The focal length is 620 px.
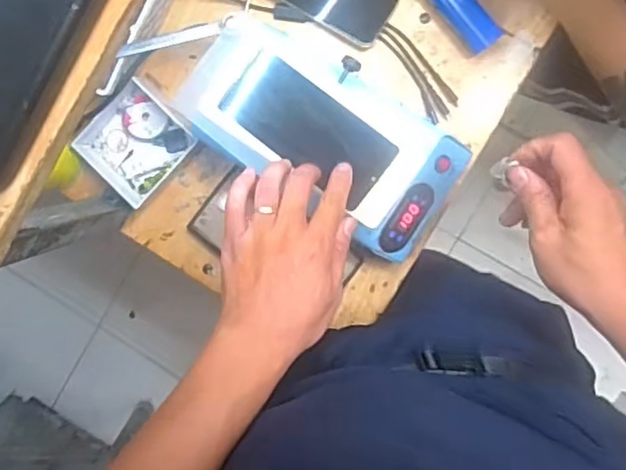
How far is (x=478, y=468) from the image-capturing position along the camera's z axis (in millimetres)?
333

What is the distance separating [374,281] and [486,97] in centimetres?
22.8

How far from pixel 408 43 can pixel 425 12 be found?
0.123 ft

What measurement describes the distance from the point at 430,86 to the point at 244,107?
0.22 meters

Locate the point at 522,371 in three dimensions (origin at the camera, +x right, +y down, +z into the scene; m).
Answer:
(0.161, 0.101, 0.524)

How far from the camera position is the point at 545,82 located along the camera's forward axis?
910 millimetres

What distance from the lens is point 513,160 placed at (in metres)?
0.49

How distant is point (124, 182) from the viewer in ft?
2.21

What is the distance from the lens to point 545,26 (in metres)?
0.64

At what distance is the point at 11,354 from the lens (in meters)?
1.46

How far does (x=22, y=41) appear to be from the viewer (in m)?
0.26

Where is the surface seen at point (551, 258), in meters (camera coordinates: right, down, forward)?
(0.165, 0.012, 0.457)

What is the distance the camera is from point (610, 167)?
97.2 centimetres

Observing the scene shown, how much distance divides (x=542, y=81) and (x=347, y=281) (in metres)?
0.46

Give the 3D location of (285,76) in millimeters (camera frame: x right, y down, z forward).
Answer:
(-26, -142, 529)

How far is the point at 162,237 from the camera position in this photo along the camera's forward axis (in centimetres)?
69.2
